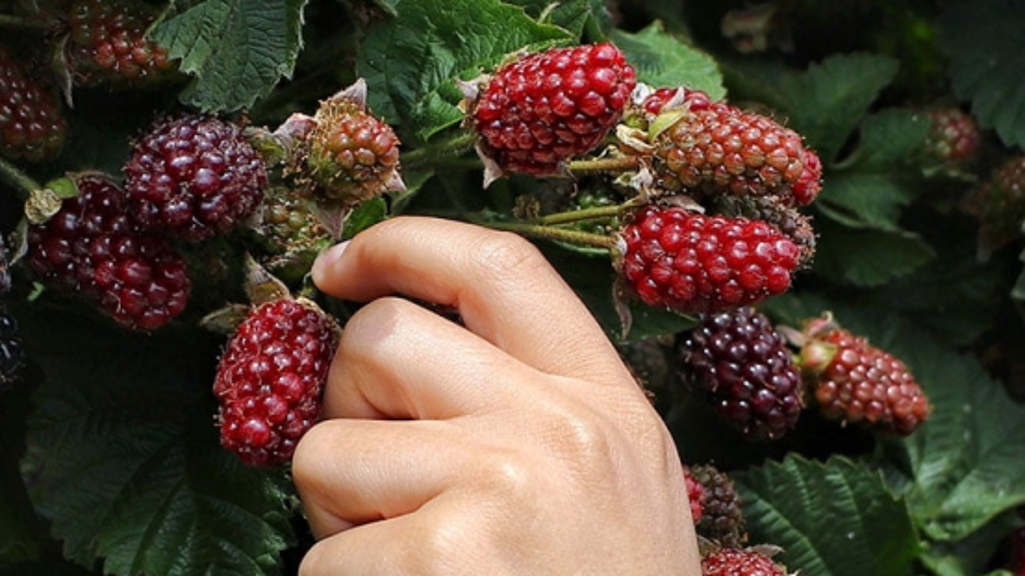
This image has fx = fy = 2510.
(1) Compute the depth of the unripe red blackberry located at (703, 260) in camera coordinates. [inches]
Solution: 15.6
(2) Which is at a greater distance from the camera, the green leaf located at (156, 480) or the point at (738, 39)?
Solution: point at (738, 39)
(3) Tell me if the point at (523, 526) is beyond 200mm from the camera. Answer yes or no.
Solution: yes
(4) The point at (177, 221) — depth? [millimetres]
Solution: 400
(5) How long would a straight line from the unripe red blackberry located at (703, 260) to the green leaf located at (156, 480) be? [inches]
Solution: 4.5
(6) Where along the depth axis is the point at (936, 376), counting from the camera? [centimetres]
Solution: 54.4
